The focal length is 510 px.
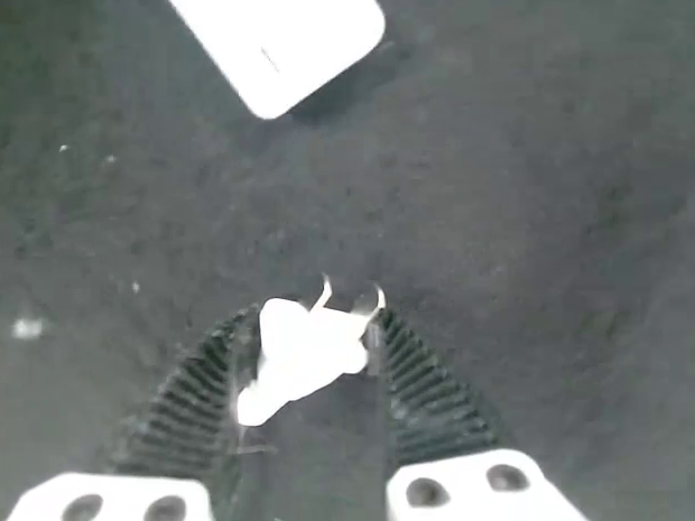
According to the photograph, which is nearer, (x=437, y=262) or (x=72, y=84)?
(x=72, y=84)

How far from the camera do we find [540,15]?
12.1 cm

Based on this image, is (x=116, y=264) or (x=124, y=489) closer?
(x=124, y=489)

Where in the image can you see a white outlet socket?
(285, 39)

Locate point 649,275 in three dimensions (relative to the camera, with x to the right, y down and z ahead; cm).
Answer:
(9.1, 0.4, 15.6)

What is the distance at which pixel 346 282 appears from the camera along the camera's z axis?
14.4 centimetres

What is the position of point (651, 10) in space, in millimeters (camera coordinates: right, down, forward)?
(74, -61, 123)

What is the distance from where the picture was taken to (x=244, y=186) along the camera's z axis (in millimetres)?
130

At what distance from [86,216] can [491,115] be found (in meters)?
0.106

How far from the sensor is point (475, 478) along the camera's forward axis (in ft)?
0.256

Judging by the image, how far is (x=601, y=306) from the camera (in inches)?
6.25

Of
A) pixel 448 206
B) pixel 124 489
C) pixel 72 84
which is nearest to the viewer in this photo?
pixel 124 489

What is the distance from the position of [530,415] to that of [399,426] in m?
0.102

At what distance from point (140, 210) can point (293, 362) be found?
0.180 feet

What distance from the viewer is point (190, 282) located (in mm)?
139

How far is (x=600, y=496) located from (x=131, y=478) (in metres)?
0.190

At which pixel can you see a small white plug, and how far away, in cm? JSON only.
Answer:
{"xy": [307, 352], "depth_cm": 12.2}

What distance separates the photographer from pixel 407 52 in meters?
0.121

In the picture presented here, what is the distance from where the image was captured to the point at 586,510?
0.202 meters
